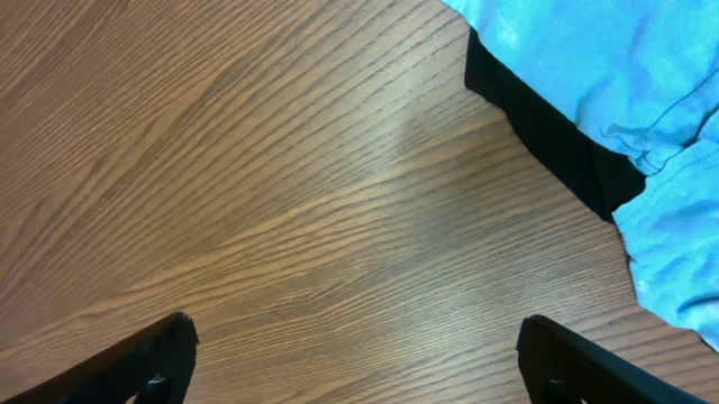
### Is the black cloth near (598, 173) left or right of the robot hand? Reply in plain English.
Hmm, right.

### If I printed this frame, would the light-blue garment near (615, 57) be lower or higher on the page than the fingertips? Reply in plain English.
The light-blue garment near (615, 57) is higher in the frame.

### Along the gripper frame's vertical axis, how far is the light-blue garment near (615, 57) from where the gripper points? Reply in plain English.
The light-blue garment near (615, 57) is 0.060 m up.

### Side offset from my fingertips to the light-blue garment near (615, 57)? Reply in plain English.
It comes to 0.141 m right.

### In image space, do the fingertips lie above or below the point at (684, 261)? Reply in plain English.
In the picture, the fingertips are below the point at (684, 261).

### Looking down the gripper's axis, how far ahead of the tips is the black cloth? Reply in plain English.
Looks like 0.139 m.

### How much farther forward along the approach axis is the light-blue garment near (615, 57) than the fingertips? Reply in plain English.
Roughly 0.142 m.

